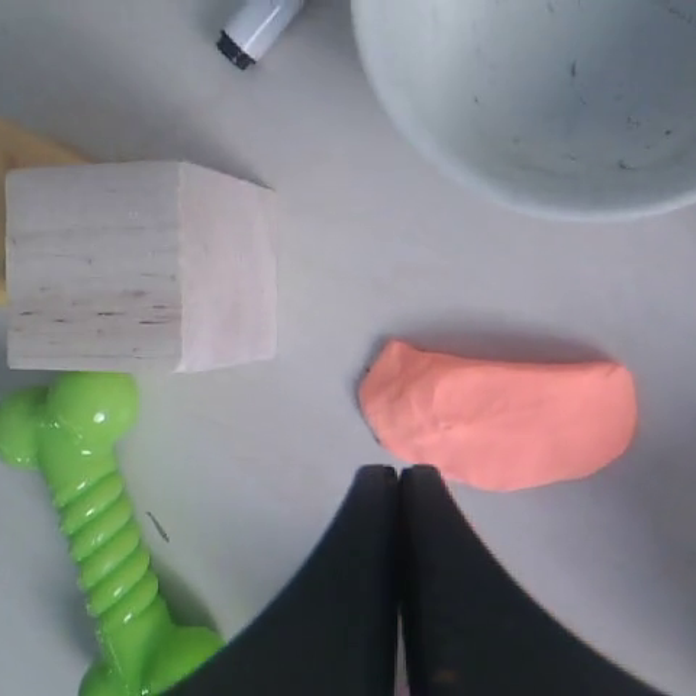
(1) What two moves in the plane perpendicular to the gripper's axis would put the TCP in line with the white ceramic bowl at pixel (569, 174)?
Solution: It's 5 cm to the right and 4 cm up.
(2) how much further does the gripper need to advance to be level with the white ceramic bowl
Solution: The white ceramic bowl is 11 cm ahead.
